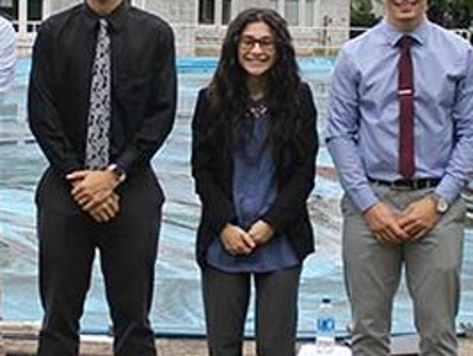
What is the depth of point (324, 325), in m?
5.004
